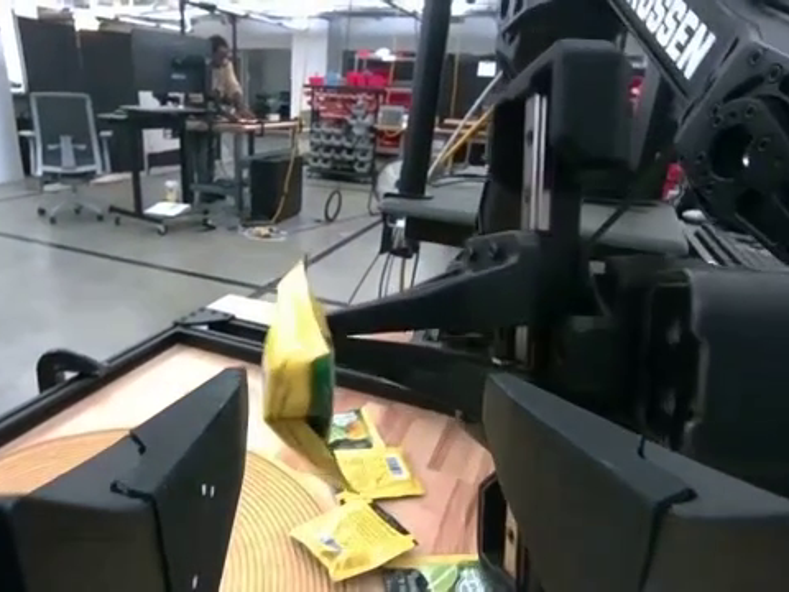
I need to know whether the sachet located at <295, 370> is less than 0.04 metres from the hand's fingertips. yes
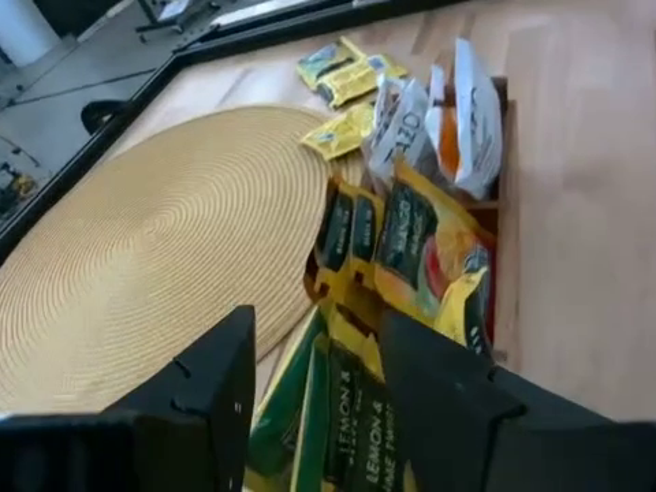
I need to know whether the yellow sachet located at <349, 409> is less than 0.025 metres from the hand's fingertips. no
